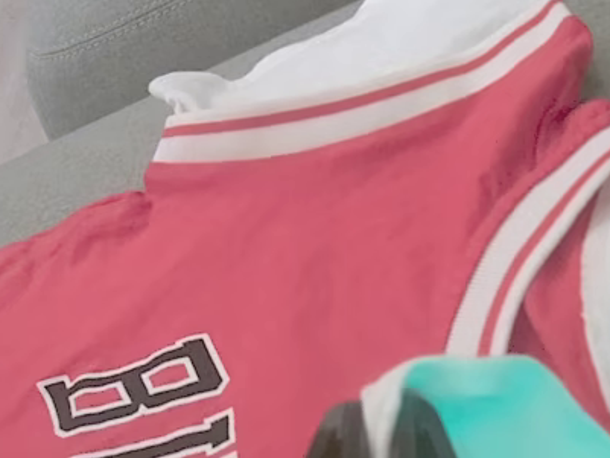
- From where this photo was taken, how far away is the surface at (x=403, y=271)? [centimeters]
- About 21.6 cm.
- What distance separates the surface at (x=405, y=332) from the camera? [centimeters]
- About 20.1 cm.
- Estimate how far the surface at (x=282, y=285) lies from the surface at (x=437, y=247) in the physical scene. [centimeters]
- About 5.2 cm.
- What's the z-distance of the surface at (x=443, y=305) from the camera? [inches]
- About 7.8 in.
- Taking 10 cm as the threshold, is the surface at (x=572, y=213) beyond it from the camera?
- Yes.
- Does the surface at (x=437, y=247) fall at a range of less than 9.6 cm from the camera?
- No.
